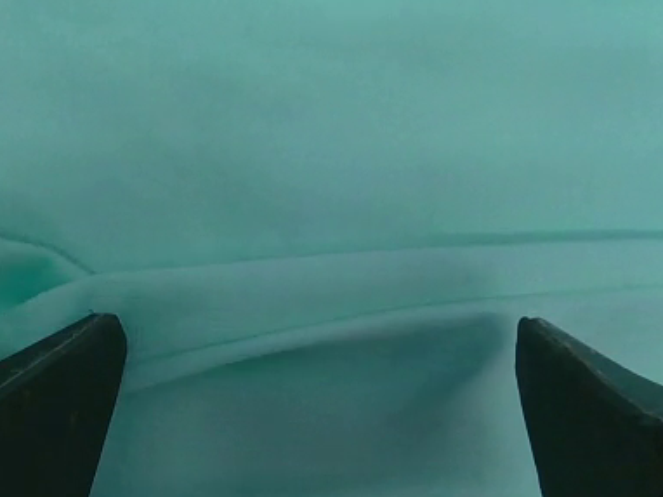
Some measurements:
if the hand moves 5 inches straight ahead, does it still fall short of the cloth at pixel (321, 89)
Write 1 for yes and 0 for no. 0
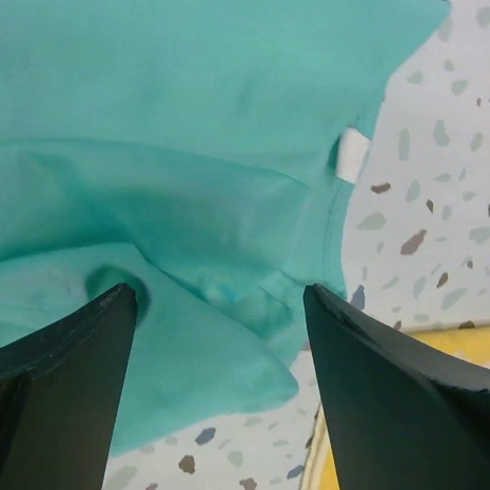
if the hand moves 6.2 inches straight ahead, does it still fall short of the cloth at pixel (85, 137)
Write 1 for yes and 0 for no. 0
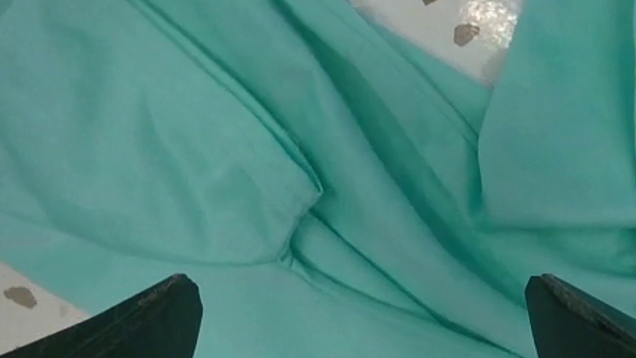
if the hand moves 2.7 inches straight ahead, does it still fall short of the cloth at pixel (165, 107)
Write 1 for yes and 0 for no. 1
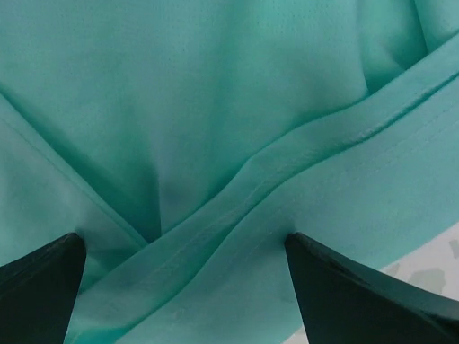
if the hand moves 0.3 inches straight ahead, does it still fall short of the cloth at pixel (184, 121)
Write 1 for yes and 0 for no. 1
